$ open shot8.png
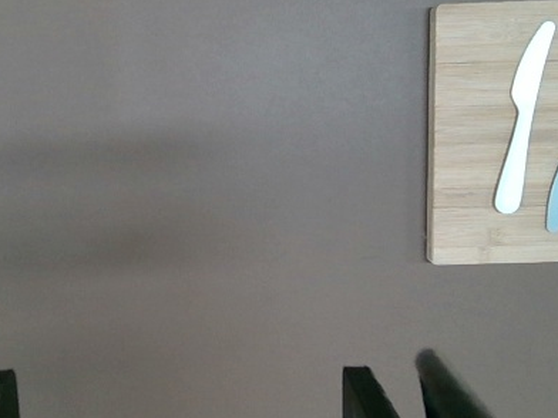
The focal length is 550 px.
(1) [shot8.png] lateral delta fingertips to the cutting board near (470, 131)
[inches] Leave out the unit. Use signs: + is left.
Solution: -9.8
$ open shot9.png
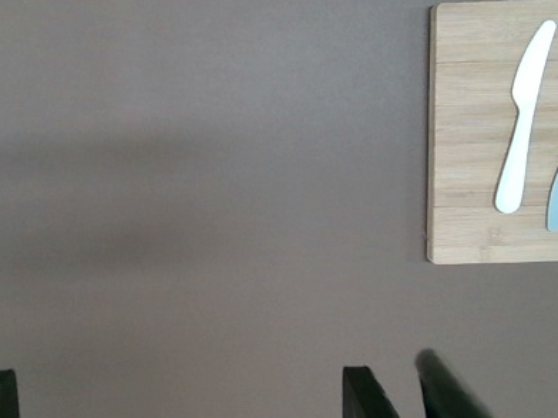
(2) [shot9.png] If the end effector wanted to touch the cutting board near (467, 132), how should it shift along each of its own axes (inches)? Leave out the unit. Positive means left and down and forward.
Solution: [-9.7, -2.3, +13.6]
